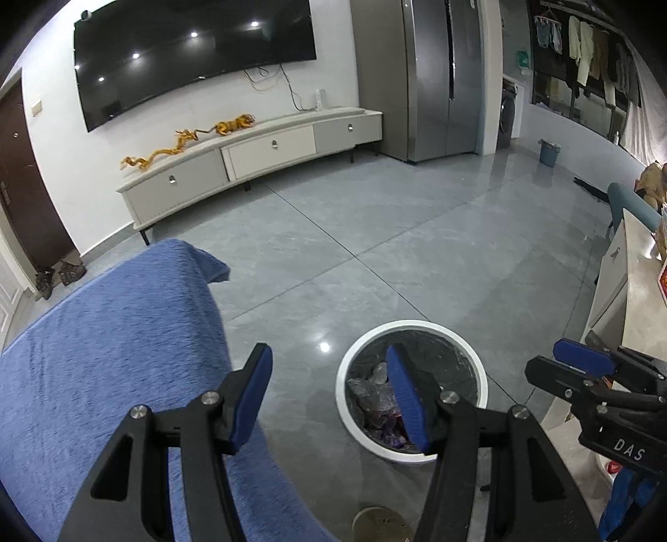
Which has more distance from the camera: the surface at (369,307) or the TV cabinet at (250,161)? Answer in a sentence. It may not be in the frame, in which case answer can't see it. That's the TV cabinet at (250,161).
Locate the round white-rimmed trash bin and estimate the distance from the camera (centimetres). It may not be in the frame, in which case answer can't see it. (410,324), 43.6 centimetres
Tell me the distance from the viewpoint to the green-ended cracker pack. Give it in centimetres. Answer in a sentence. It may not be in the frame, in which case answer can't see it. can't see it
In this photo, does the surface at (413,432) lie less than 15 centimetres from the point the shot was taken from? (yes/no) yes
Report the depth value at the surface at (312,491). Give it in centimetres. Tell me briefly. Roughly 43.1 centimetres from the viewpoint.
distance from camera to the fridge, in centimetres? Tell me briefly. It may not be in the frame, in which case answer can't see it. Close to 124.6 centimetres.
